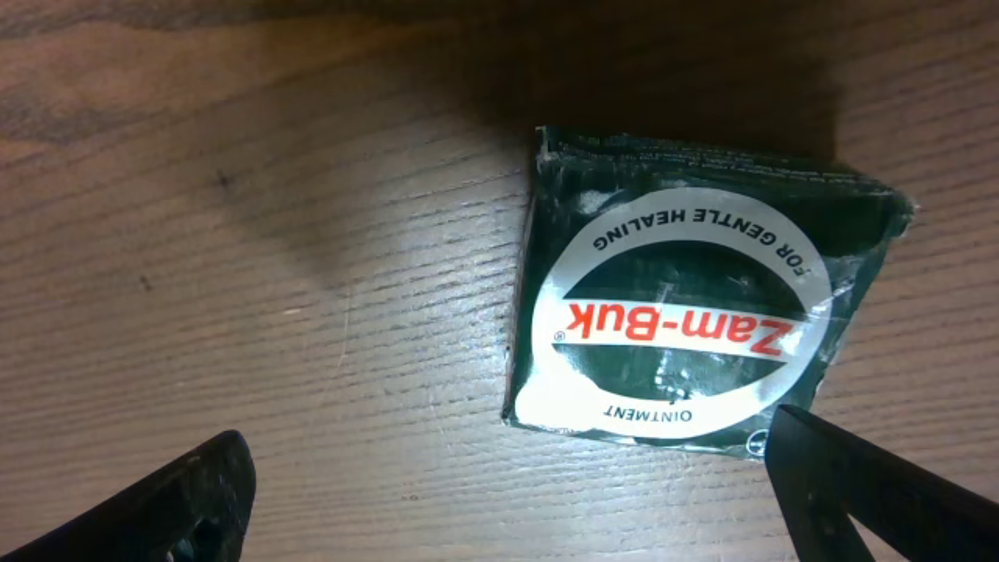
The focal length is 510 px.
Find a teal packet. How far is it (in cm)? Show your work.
Pixel: (706, 248)
Endpoints: (520, 275), (850, 318)
Apparent size = √((850 − 520)² + (318 − 275)²) = 333 px
Real size ≈ 6.1 cm
Depth = focal length × real size ÷ apparent size = 510 × 6.1 ÷ 333 = 9.3 cm
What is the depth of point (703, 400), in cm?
10.4
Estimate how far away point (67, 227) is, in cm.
12.3
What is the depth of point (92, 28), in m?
0.103
